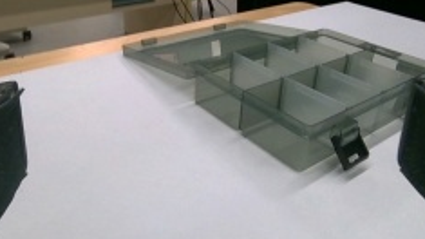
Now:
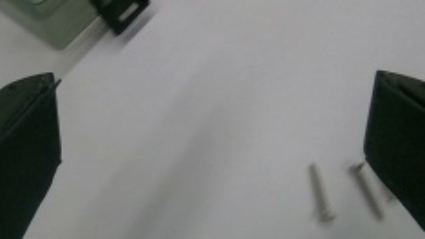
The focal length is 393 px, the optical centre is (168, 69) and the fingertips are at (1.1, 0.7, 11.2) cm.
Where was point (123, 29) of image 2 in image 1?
[349, 169]
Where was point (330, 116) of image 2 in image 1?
out of view
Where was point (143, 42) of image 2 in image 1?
[363, 183]
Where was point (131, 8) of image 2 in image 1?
[354, 156]
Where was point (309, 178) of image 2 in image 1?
out of view
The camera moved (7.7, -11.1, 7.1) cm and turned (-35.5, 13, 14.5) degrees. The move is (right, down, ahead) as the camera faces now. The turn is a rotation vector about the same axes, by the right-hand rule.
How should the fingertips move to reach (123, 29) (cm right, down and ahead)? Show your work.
In image 1: (349, 169)
Lens distortion: small
With the camera's turn undone = (349, 169) rotated by (35.5, -13, -14.5) degrees = (244, -119)
Shift in y = -119 - 29 = -148 px
Pixels from centre = -119 - 69 = -188 px
Depth = (focal length * move down - pixels from centre * move ahead) / shift = (393 * (-11.1) - (-188) * 7.1) / (-148) = (-4362.3 - (-1334.8)) / (-148) = -3027.5 / (-148) = 20.5 cm
Right of the camera = (x - centre x) * depth / focal length = (123 - 168) * 20.5 / 393 = -2.3 cm
Down from the camera = (y - centre y) * depth / focal length = (29 - 69) * 20.5 / 393 = -2.1 cm
From the fingertips = (right, down, depth) - fingertips = (-2.3, -2.1, 20.5) - (1.1, 0.7, 11.2) = (-3.4, -2.8, 9.3) cm
Would closing now pinch that exact spot? no
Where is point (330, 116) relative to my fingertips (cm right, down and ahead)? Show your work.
In image 1: out of view, so can't triangulate
Estimated depth ~ 18.6 cm
Right of the camera = (x - centre x) * depth / focal length = (330 - 168) * 18.6 / 393 = 7.7 cm
Down from the camera = (y - centre y) * depth / focal length = (116 - 69) * 18.6 / 393 = 2.2 cm
From the fingertips = (right, down, depth) - fingertips = (7.7, 2.2, 18.6) - (1.1, 0.7, 11.2) = (6.6, 1.5, 7.4) cm
Would closing now pinch that exact spot? no
